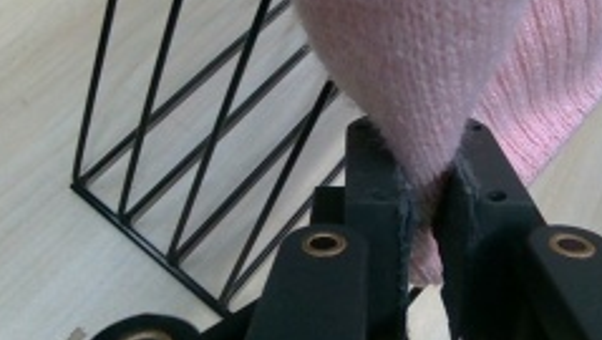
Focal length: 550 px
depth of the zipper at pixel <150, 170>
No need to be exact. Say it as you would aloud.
not in view
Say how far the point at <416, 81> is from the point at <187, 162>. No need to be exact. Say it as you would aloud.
nine inches
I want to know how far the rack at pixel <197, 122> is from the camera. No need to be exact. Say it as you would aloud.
twelve inches
